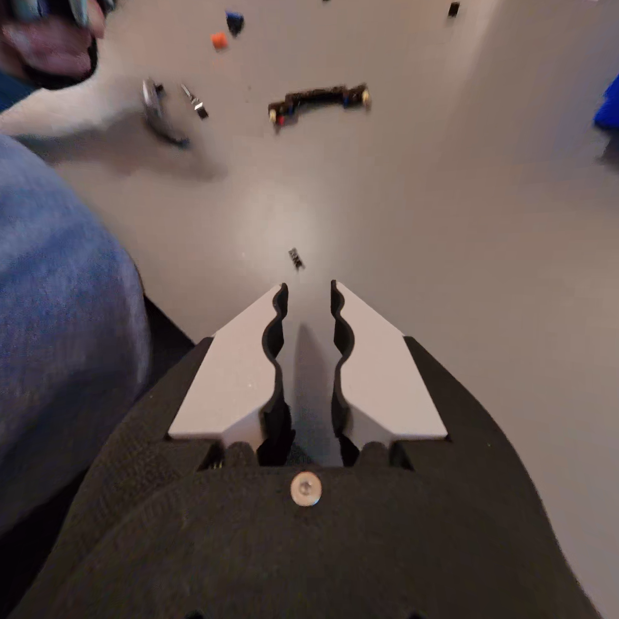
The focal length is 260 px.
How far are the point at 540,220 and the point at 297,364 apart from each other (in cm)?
18.1

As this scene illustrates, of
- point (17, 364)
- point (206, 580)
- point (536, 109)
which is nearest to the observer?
point (206, 580)

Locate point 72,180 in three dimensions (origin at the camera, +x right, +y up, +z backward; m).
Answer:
(-0.229, 0.124, -0.250)

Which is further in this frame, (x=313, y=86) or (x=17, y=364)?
(x=313, y=86)

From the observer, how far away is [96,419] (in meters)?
0.15

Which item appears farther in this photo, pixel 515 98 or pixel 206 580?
pixel 515 98

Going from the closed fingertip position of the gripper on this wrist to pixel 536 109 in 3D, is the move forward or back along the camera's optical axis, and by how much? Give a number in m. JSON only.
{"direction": "forward", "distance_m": 0.041}

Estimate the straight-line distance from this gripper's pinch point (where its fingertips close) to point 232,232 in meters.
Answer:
0.09

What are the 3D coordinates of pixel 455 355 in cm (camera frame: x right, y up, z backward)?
(8.4, -2.7, -15.1)

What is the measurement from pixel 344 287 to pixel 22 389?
162mm

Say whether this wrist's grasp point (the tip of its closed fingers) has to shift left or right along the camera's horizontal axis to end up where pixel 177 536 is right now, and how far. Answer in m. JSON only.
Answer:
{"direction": "left", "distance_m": 0.022}

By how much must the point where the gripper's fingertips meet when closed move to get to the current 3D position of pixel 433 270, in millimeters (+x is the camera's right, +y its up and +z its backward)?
(80, 10, -16)

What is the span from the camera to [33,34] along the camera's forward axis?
207mm

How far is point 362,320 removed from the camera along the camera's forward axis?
0.10 metres

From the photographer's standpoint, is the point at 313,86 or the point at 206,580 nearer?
the point at 206,580

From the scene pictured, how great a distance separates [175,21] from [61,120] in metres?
0.18

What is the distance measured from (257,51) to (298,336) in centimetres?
30.5

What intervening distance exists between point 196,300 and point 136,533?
0.16 metres

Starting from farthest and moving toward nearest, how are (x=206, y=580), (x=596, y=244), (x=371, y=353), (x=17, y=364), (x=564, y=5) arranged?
(x=564, y=5) > (x=596, y=244) > (x=17, y=364) > (x=371, y=353) > (x=206, y=580)

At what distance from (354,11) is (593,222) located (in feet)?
0.98

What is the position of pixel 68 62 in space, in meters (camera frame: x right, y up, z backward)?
(-0.215, 0.220, -0.231)

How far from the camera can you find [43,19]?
0.21 meters

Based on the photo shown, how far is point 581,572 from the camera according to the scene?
11.5 cm

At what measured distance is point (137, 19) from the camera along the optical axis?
1.070 ft

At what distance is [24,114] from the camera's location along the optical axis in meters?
0.30

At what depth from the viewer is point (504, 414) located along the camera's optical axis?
0.14m

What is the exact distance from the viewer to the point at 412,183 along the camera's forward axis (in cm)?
19.1
